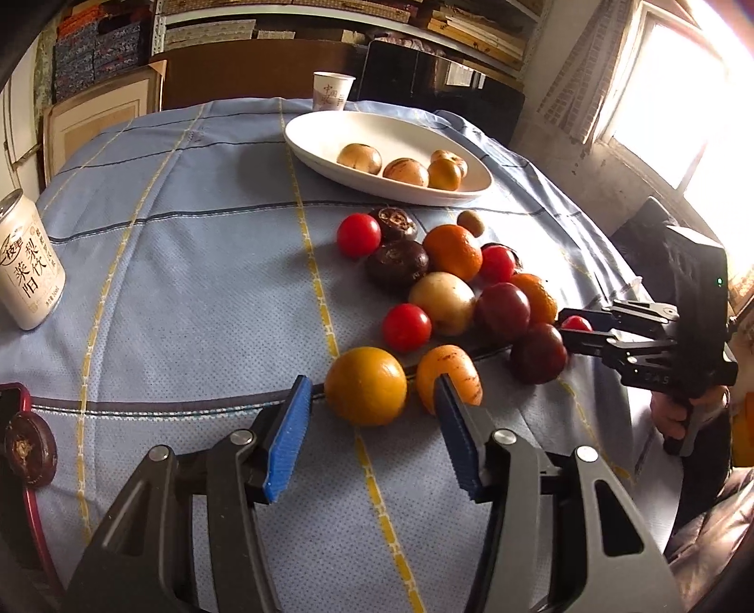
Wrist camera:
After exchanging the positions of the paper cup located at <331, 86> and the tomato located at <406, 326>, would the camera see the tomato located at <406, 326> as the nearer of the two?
no
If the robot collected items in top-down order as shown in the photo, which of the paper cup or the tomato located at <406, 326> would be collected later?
the tomato
